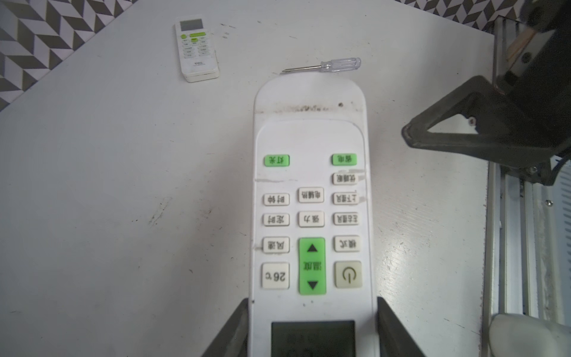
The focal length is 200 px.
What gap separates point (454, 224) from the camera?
0.279 metres

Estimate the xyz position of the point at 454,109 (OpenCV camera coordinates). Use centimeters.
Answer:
(10.2, -5.7, 14.1)

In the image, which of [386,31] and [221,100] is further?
[386,31]

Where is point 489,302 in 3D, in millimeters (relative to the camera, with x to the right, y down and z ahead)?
(222, 122, 247)

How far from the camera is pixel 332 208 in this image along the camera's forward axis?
9.1cm

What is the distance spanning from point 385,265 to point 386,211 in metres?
0.067

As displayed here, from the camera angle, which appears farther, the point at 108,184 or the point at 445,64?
the point at 445,64

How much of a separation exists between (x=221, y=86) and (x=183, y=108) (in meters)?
0.070

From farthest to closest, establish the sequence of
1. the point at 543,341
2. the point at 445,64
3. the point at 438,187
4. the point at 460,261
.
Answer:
the point at 445,64 > the point at 438,187 > the point at 460,261 > the point at 543,341

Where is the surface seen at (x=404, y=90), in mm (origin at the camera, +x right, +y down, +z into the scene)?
(173, -178, 362)

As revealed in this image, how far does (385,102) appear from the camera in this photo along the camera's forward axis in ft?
1.145

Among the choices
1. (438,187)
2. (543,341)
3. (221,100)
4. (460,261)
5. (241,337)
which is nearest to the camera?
(241,337)

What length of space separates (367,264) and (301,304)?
0.105ft

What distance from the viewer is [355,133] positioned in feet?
0.315

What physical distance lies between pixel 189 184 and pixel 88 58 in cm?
29.2

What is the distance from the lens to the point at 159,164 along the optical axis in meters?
0.278

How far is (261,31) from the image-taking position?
39.1 centimetres

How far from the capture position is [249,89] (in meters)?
0.337

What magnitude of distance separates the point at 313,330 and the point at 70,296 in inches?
11.75

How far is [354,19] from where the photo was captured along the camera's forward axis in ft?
1.391

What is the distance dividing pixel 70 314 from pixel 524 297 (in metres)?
0.527

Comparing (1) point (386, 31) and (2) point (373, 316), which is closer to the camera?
(2) point (373, 316)

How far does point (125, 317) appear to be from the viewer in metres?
0.214
